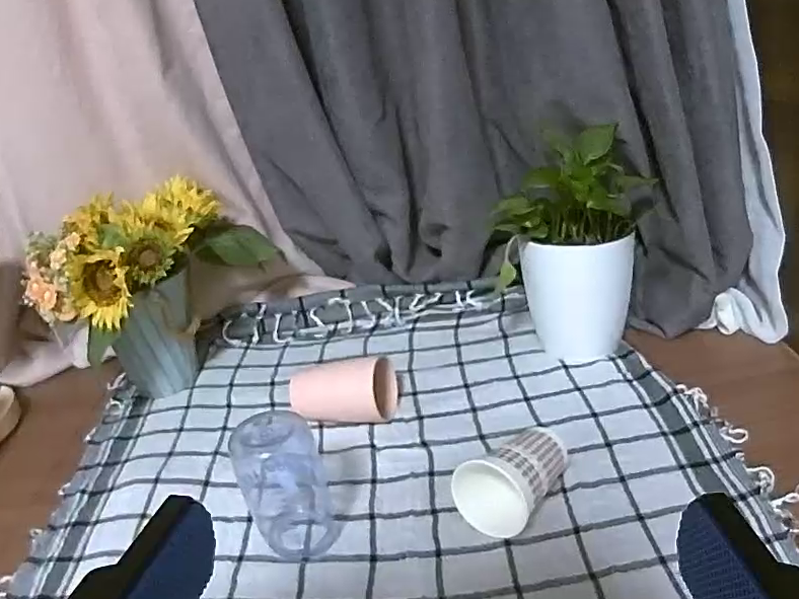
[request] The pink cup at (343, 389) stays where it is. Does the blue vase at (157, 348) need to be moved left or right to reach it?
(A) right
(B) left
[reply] A
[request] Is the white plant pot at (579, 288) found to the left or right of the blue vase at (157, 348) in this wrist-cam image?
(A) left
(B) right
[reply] B
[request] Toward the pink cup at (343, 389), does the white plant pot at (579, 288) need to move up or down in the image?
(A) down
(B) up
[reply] A
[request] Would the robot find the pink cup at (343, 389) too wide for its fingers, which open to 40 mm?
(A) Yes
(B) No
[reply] A
